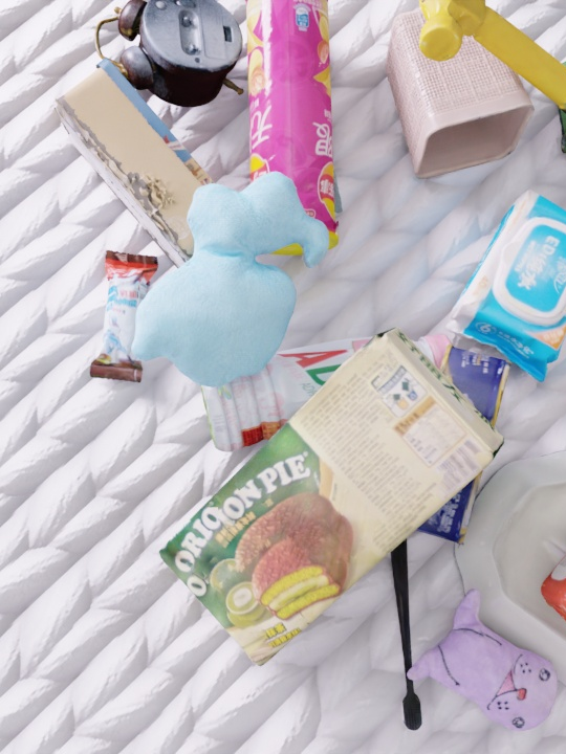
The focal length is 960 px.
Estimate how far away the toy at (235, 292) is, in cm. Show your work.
Endpoints: (284, 176), (183, 375)
Physical size ≈ 16.2 cm
Size in the image = √((284 − 183)² + (375 − 176)²) = 223 px
Distance = focal length × physical size ÷ size in the image = 960 × 16.2 ÷ 223 = 69.7 cm
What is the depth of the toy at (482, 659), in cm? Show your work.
Endpoints: (441, 640), (546, 718)
Physical size ≈ 9.9 cm
Size in the image = √((546 − 441)² + (718 − 640)²) = 131 px
Distance = focal length × physical size ÷ size in the image = 960 × 9.9 ÷ 131 = 72.5 cm
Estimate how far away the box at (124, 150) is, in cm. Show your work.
Endpoints: (58, 98), (191, 254)
Physical size ≈ 16.2 cm
Size in the image = √((191 − 58)² + (254 − 98)²) = 205 px
Distance = focal length × physical size ÷ size in the image = 960 × 16.2 ÷ 205 = 75.9 cm
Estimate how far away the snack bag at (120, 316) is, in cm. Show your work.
Endpoints: (133, 254), (115, 380)
Physical size ≈ 10.2 cm
Size in the image = √((133 − 115)² + (380 − 254)²) = 127 px
Distance = focal length × physical size ÷ size in the image = 960 × 10.2 ÷ 127 = 77.1 cm
